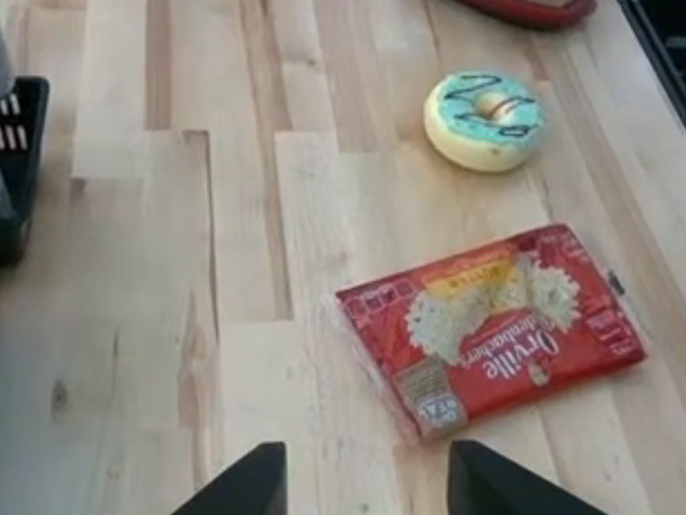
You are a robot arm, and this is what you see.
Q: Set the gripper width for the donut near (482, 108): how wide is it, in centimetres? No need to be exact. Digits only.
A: 8
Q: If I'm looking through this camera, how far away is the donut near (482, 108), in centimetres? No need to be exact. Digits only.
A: 49
